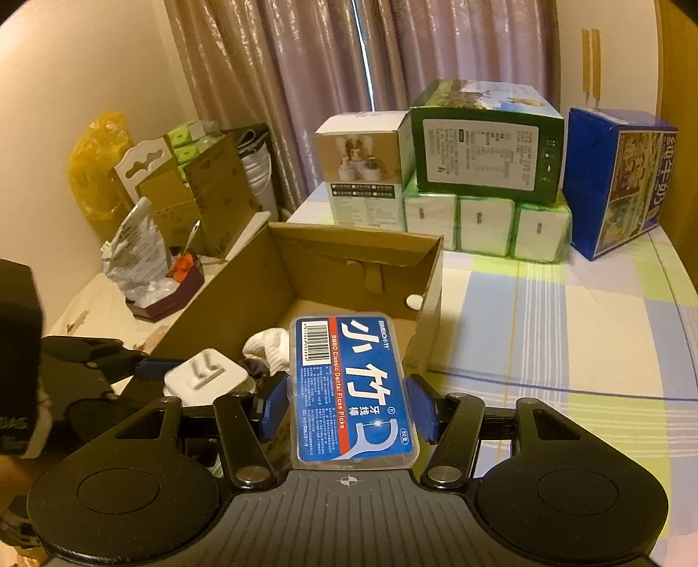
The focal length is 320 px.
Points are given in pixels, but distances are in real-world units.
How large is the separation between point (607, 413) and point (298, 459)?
34.6 cm

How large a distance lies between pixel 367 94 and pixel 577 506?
1.541 m

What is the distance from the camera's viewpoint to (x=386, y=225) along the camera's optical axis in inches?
21.36

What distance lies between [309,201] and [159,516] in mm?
694

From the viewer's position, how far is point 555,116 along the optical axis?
0.957 feet

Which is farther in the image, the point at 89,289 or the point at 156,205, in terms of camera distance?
the point at 89,289

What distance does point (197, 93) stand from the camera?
56.32 inches

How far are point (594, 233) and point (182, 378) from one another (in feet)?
1.833

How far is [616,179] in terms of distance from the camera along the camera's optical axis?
32.0 centimetres

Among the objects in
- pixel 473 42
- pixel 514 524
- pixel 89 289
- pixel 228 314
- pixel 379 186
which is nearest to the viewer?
pixel 514 524

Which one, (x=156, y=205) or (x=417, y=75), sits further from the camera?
(x=417, y=75)

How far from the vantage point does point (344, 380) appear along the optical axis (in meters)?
0.132

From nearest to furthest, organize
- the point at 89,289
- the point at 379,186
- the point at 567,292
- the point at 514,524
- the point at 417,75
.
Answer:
the point at 514,524, the point at 567,292, the point at 379,186, the point at 417,75, the point at 89,289

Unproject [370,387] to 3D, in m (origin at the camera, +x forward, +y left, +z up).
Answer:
(0.130, -0.009, -0.035)

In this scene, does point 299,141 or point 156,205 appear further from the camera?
point 299,141

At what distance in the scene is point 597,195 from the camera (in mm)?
354

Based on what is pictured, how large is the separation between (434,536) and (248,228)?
142.7 cm

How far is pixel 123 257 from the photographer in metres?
0.914

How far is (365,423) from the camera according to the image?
0.120 m

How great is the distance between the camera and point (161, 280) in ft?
3.192

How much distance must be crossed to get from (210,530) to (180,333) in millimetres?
286

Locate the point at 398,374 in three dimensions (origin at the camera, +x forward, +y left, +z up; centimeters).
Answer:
(13.6, -2.2, -3.1)

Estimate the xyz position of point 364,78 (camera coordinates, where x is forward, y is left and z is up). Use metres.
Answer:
(1.184, -0.073, 0.975)
